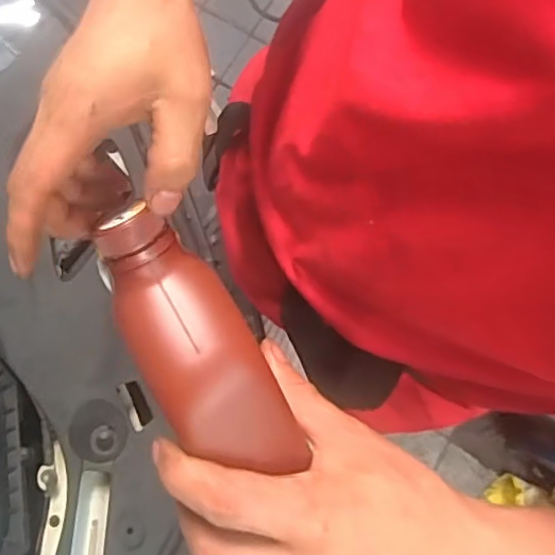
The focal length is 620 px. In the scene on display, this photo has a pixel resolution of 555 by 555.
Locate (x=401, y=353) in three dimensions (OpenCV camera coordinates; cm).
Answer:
(7.3, 4.3, 43.1)

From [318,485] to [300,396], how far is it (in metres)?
0.054

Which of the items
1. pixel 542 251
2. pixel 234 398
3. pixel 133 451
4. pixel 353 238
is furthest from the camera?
pixel 133 451

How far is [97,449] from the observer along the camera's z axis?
0.676 m

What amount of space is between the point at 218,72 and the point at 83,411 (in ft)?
3.734

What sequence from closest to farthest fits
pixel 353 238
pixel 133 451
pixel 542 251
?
1. pixel 542 251
2. pixel 353 238
3. pixel 133 451

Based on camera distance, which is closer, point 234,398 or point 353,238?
point 234,398

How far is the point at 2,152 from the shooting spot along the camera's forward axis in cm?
66.7

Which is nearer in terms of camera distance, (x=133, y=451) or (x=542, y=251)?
(x=542, y=251)

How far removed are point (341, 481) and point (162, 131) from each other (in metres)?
0.184

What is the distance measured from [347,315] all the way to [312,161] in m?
0.107

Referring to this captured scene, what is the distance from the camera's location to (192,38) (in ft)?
0.956

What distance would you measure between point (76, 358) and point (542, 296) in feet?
1.656

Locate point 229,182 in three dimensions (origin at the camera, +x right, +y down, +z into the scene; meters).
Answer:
(-0.043, -0.084, 0.543)

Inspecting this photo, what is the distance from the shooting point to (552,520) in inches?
13.84

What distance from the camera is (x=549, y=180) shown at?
0.252m

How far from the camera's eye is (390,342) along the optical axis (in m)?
0.428

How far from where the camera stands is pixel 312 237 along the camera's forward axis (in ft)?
1.396

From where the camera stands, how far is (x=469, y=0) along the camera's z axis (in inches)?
9.53

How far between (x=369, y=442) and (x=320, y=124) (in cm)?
16.8

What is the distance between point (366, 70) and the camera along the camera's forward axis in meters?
0.320

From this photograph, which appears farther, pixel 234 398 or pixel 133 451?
pixel 133 451

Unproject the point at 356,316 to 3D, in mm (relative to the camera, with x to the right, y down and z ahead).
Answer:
(47, 21, 432)
